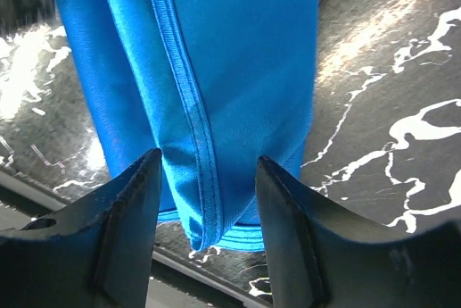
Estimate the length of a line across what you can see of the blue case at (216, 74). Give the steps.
True size ≈ 9.2 cm
Endpoints: (78, 74), (314, 74)
Size in pixels = 314 − 78 = 236 px
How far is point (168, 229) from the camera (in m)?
0.231
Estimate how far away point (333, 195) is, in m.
0.183
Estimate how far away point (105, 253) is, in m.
0.075
